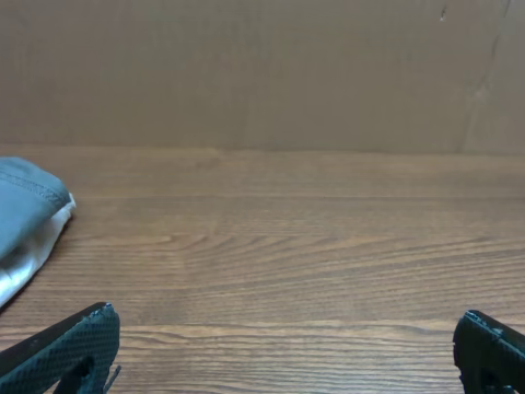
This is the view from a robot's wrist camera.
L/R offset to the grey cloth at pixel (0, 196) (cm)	left by 24.4
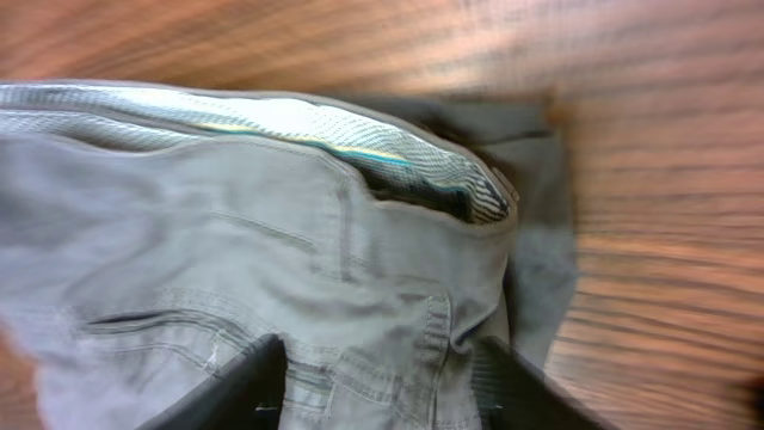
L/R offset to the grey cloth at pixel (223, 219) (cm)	left by 7.4
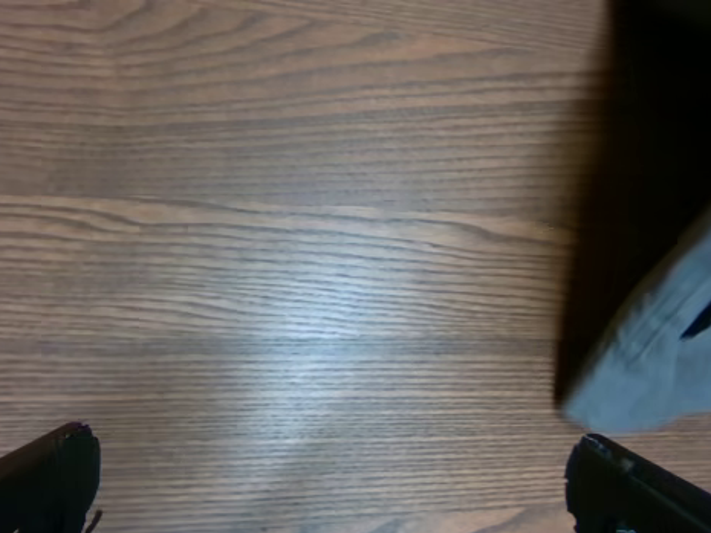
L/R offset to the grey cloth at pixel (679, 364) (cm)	right by 20.8
